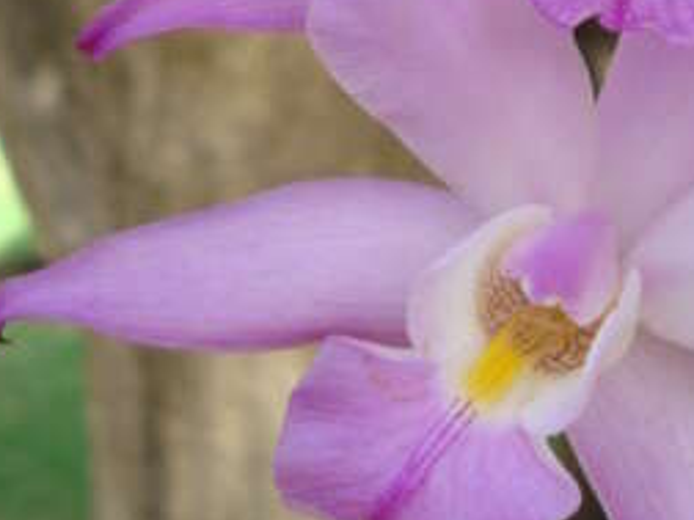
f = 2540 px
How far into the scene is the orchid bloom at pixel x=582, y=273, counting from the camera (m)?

0.231 m

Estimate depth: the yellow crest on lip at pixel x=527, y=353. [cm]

23.1 cm

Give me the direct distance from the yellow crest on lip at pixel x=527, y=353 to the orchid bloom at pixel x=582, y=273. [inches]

0.3 in

